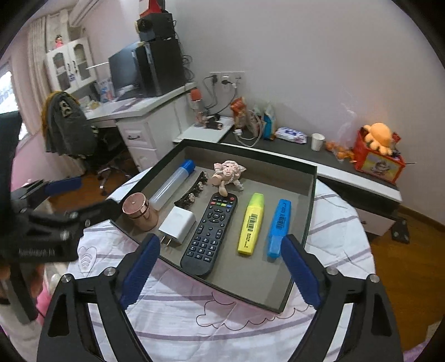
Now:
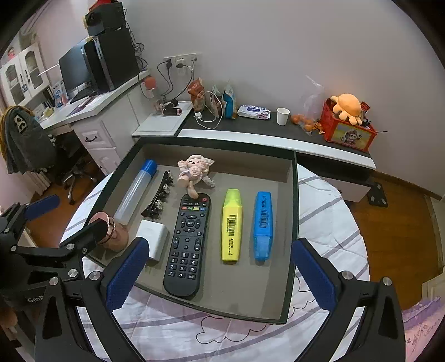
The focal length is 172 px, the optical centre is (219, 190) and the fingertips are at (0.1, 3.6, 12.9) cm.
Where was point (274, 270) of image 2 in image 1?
[282, 268]
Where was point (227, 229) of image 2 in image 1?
[248, 225]
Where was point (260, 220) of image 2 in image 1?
[277, 222]
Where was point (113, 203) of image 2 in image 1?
[150, 190]
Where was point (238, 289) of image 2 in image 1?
[247, 279]
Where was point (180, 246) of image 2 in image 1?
[203, 232]
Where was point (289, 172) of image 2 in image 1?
[310, 186]
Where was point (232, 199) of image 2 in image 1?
[256, 202]
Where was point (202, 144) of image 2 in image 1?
[237, 153]
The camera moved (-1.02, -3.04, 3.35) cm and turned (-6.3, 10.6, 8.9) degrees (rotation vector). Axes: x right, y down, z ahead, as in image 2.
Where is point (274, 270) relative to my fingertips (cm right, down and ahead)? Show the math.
Same point in image 1: (282, 268)
Lens distortion: noticeable, but triangulation still works here
Without the rotation = (282, 268) rotated by (6.3, -10.6, -8.9) degrees = (255, 236)
Parallax in y = 236 - 270 = -34 px
Pixels from centre = 236 - 190 = 46 px
Depth = (focal length * move down - pixels from centre * move ahead) / parallax = (172 * (-3.04) - 46 * 3.35) / (-34) = (-522.88 - 154.1) / (-34) = -676.98 / (-34) = 19.9 cm
Right of the camera ≈ 7.1 cm
Down from the camera ≈ 10.3 cm
From the fingertips = (right, down, depth) - fingertips = (7.1, 10.3, 19.9) - (0.1, 3.6, 12.9) = (7.0, 6.7, 7.0) cm
Would closing now pinch that exact spot? no
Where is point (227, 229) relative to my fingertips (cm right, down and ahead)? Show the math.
Same point in image 1: (248, 225)
Lens distortion: small
Without the rotation = (248, 225) rotated by (6.3, -10.6, -8.9) degrees = (219, 203)
Parallax in y = 203 - 229 = -26 px
Pixels from centre = 203 - 190 = 13 px
Depth = (focal length * move down - pixels from centre * move ahead) / parallax = (172 * (-3.04) - 13 * 3.35) / (-26) = (-522.88 - 43.55) / (-26) = -566.43 / (-26) = 21.8 cm
Right of the camera = (x - centre x) * depth / focal length = (227 - 219) * 21.8 / 172 = 1.0 cm
Down from the camera = (y - centre y) * depth / focal length = (229 - 190) * 21.8 / 172 = 4.9 cm
From the fingertips = (right, down, depth) - fingertips = (1.0, 4.9, 21.8) - (0.1, 3.6, 12.9) = (0.9, 1.3, 8.9) cm
Would closing now pinch that exact spot? no
